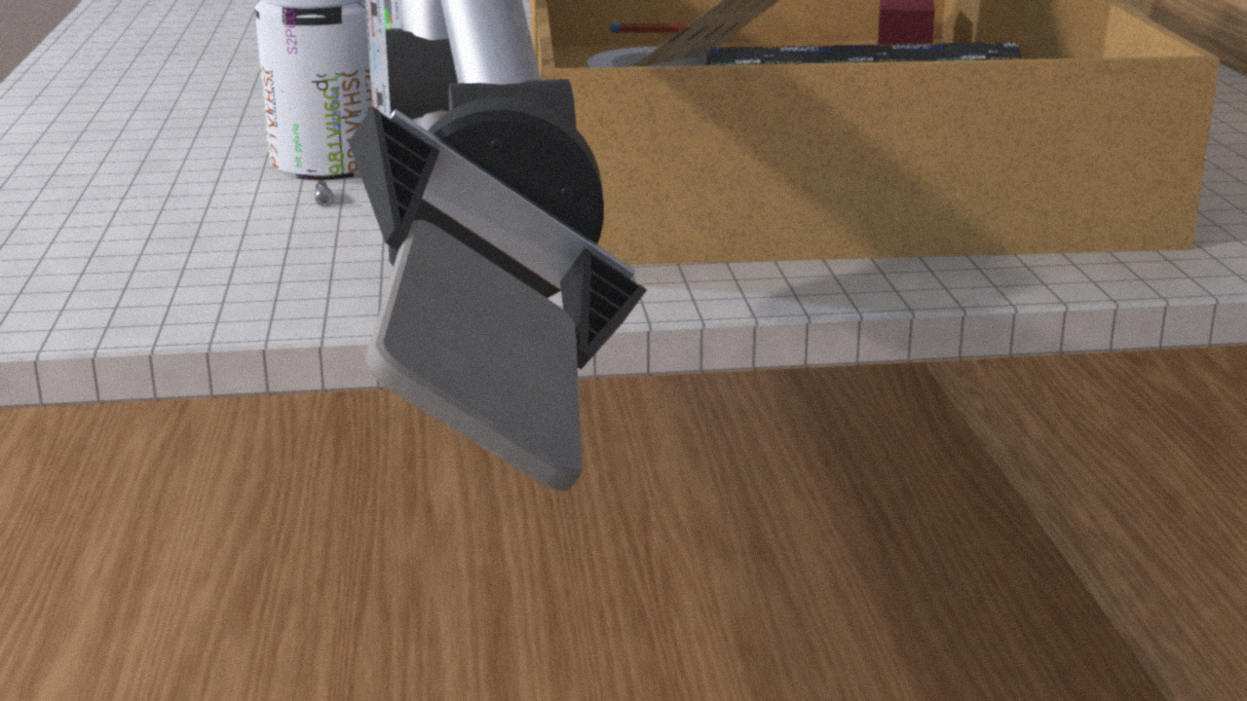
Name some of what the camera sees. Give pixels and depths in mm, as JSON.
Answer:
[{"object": "pencil", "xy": [647, 27], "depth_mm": 1234}, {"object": "bolt", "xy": [323, 195], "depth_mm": 1080}]

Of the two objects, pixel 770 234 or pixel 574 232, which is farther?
pixel 770 234

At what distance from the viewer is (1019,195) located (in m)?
0.97

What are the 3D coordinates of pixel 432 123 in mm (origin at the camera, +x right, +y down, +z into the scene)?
(-110, -131, 925)

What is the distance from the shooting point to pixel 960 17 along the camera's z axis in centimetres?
147.3

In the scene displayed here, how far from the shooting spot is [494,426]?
0.44 metres

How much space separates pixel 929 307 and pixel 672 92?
7.61 inches

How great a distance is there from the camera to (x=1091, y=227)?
98.6 cm

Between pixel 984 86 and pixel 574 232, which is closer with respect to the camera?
pixel 574 232

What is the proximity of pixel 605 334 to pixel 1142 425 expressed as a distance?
3.977 ft

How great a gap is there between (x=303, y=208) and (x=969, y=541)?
3.626ft

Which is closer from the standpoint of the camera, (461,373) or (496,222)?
(461,373)

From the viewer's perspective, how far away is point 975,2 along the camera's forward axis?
1422 mm

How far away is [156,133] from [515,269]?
27.01 inches

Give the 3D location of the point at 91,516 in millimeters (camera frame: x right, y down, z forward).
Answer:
(-659, 206, 1989)

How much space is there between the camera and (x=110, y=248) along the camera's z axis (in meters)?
1.00

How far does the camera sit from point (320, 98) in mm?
1107

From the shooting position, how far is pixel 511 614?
1781mm
